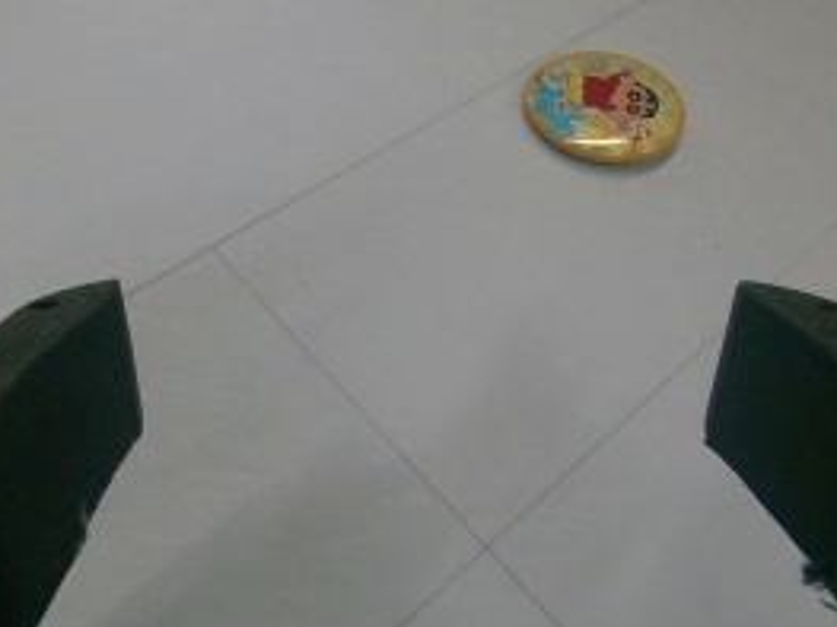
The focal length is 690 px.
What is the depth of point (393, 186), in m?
0.176
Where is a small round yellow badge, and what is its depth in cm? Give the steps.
Pixel: (599, 103)
Endpoints: (526, 106), (682, 106)
Size in the image = 682 - 526 = 156 px
True size ~ 4.3 cm
Distance = focal length * true size / size in the image = 690 * 4.3 / 156 = 19.0 cm
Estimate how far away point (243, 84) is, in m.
0.191
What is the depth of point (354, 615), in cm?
12.5
